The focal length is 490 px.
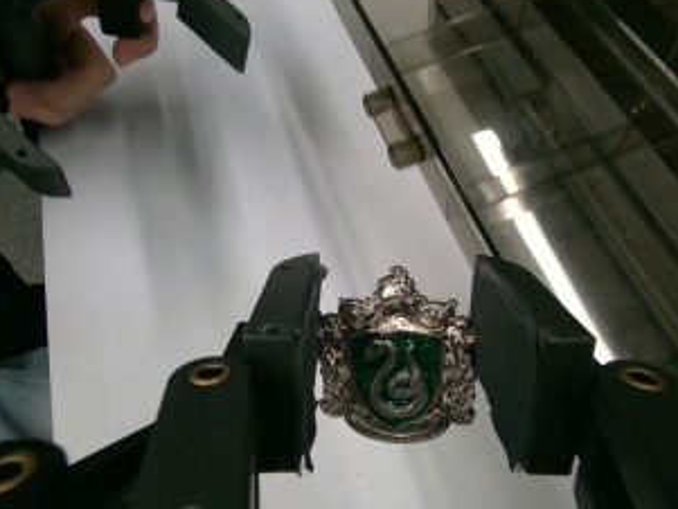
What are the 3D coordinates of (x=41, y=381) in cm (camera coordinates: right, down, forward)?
(-21.7, 9.3, 35.6)

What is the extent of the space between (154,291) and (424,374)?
206mm

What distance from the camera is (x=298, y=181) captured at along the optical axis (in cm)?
27.6

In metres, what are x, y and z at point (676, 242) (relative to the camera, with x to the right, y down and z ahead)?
(0.159, -0.006, 0.227)

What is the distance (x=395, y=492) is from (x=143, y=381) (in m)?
0.129

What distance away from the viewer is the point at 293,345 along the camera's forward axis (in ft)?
0.231

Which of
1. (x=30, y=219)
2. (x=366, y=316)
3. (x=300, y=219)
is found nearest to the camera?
(x=366, y=316)

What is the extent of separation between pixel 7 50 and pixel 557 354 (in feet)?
0.885

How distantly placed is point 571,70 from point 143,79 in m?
0.266

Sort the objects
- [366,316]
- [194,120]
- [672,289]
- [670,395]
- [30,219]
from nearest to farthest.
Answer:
[670,395], [366,316], [672,289], [194,120], [30,219]

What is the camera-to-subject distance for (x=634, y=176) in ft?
0.801

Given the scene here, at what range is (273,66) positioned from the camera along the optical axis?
317mm

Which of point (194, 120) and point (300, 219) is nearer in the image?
point (300, 219)

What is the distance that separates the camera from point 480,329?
0.295ft

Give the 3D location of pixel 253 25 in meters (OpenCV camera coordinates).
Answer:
(-0.058, -0.156, 0.335)

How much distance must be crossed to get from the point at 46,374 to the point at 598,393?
0.399 m

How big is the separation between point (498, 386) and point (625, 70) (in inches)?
10.20

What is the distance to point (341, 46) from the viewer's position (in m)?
0.318

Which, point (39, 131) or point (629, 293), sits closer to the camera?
point (629, 293)

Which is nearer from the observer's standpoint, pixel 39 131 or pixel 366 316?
pixel 366 316

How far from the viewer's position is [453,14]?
307 mm

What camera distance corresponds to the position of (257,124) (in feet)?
0.975

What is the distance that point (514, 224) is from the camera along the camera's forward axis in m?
0.248
